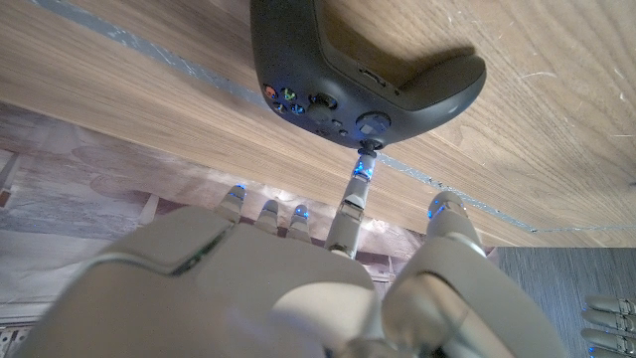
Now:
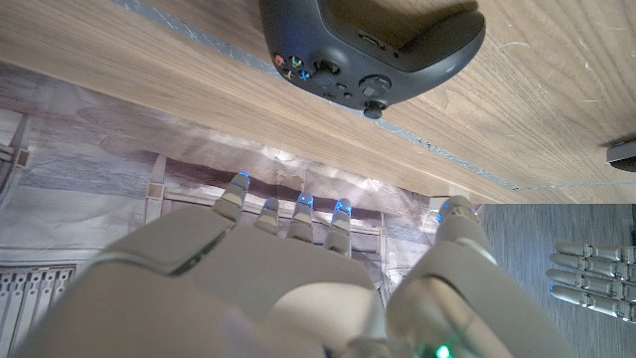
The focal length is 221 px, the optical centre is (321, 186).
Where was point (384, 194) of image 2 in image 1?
[390, 236]
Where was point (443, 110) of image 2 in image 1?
[456, 147]
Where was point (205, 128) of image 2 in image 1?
[203, 167]
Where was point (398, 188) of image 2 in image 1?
[406, 230]
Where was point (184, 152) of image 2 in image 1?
[178, 192]
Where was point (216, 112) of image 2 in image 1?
[215, 151]
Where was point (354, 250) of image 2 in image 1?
hidden
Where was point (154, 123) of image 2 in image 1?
[150, 162]
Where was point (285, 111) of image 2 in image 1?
[287, 150]
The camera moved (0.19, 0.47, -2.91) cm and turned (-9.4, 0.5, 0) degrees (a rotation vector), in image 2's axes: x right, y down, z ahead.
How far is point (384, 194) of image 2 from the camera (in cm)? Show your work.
Same point in image 1: (390, 236)
Lens distortion: small
Without the rotation = (390, 236) rotated by (9.4, -0.5, 0) degrees = (386, 199)
Parallax in y = 199 - 194 = 5 px, too small to triangulate
Estimated depth ≈ 70.9 cm
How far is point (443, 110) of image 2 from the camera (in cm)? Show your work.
Same point in image 1: (456, 147)
Lens distortion: small
Without the rotation = (456, 147) rotated by (9.4, -0.5, 0) degrees = (459, 108)
Parallax in x = 459 - 443 = 16 px
Pixels from centre = 459 - 321 = 138 px
Depth = (focal length * move right - pixels from centre * move ahead) / parallax = (221 * 0.19 - 138 * (-2.91)) / 16 = (41.99 - (-401.58)) / 16 = 443.57 / 16 = 27.7 cm
